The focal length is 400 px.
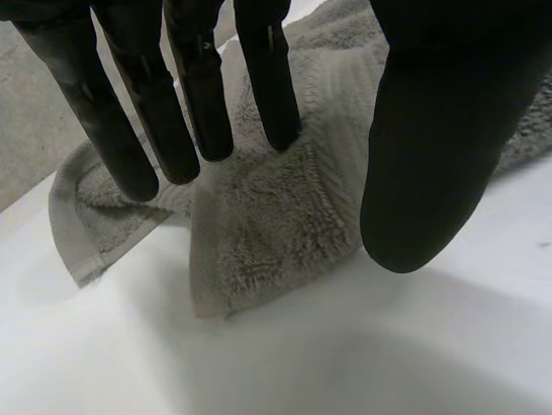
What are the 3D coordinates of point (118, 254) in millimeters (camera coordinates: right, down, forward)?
(-122, 37, 302)

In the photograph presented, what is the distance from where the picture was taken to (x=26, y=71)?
49.6 centimetres

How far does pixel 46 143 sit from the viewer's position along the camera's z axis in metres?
0.523

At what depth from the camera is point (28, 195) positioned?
50.3 centimetres

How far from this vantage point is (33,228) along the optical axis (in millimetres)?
409

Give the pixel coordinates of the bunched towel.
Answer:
[269,220]

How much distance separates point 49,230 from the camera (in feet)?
1.277

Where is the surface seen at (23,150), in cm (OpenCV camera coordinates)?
(-33.3, -7.6, 50.9)

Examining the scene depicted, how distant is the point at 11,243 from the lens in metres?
0.404

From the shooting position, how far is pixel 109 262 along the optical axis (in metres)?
0.299

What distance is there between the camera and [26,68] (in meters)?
0.496
